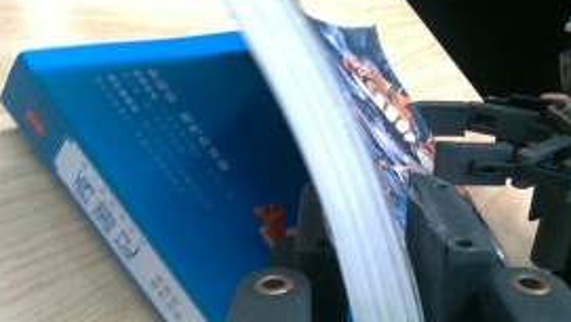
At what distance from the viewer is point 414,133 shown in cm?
28.6

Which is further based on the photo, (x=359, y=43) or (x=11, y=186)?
(x=359, y=43)

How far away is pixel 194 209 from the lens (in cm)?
17.7

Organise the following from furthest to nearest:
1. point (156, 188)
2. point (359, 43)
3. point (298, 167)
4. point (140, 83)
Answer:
1. point (359, 43)
2. point (298, 167)
3. point (140, 83)
4. point (156, 188)

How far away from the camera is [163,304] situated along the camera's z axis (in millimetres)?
169

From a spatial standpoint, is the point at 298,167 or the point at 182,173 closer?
the point at 182,173

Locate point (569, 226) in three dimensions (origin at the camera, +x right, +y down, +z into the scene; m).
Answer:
(0.193, 0.044, 0.289)

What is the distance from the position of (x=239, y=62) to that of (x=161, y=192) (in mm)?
94

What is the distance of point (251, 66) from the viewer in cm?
24.4

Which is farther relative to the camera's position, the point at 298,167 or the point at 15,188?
the point at 298,167

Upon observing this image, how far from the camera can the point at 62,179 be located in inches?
7.18

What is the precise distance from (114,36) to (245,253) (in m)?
0.16

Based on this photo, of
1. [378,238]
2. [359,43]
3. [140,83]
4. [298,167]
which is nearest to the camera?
[378,238]

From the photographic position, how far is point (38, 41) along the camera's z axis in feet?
0.78

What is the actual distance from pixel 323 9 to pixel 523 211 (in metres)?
0.28

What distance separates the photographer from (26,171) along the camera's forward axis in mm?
197

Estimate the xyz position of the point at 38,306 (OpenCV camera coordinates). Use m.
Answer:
(-0.089, 0.053, 0.172)

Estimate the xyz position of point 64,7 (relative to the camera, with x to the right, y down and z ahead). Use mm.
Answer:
(-115, -81, 257)

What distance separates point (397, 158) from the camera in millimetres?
254

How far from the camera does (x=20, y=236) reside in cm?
18.2

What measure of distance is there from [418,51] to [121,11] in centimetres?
32.5

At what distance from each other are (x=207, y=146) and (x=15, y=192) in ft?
0.25

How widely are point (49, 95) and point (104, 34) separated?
10.1 centimetres
